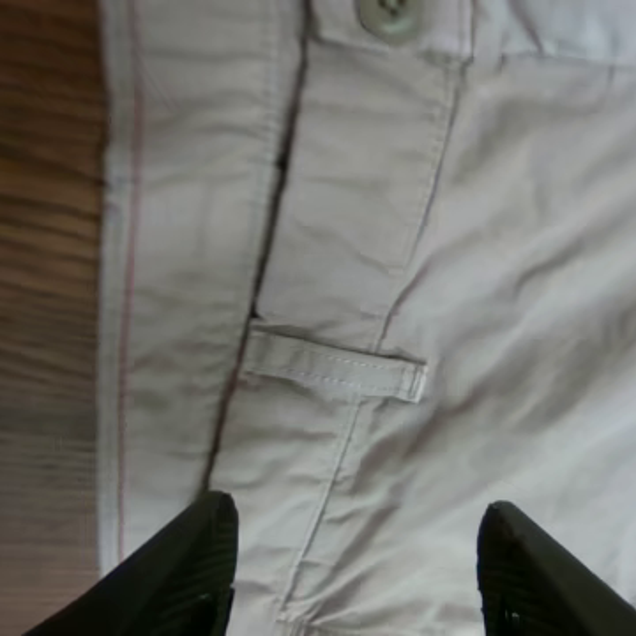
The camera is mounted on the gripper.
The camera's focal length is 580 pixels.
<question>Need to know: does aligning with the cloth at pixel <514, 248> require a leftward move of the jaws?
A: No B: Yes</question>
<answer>A</answer>
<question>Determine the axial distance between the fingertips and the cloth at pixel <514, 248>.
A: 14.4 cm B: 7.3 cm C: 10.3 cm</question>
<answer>C</answer>
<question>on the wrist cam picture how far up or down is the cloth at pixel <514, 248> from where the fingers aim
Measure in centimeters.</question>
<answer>Up: 1.2 cm.</answer>
